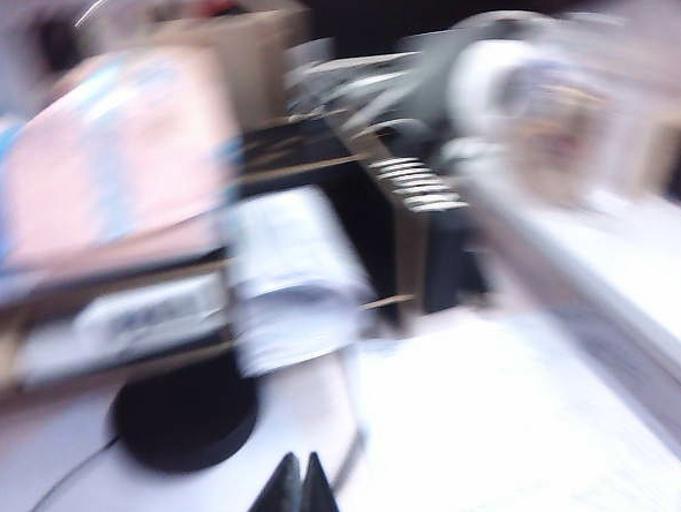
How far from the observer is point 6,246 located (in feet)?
0.96

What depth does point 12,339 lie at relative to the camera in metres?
0.34

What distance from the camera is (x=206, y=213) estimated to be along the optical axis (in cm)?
30.3

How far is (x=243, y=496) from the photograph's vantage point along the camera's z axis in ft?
1.04

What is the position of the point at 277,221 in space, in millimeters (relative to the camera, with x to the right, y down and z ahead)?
(-45, -24, 377)

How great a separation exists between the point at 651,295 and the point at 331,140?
281mm

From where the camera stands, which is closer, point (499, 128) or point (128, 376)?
point (128, 376)

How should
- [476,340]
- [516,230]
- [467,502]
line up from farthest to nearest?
[516,230] > [476,340] > [467,502]

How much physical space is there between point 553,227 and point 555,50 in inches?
6.00

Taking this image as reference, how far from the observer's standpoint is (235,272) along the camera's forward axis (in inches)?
13.38

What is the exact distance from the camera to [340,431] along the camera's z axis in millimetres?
347

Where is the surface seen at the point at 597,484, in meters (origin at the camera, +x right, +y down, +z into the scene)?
(0.146, 0.130, 0.295)

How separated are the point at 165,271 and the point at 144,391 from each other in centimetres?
9.8

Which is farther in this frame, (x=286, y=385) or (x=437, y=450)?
(x=286, y=385)

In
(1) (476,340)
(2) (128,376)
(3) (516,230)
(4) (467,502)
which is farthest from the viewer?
(3) (516,230)

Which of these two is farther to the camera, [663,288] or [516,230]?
[516,230]

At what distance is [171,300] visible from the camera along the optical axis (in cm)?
33.1

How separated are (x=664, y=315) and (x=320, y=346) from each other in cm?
21.7

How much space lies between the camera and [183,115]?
33.9 cm

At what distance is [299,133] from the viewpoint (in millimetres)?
490

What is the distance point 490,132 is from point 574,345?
8.09 inches

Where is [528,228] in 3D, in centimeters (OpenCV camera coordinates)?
(15.9, -2.3, 44.1)

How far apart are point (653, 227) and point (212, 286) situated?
33.8cm
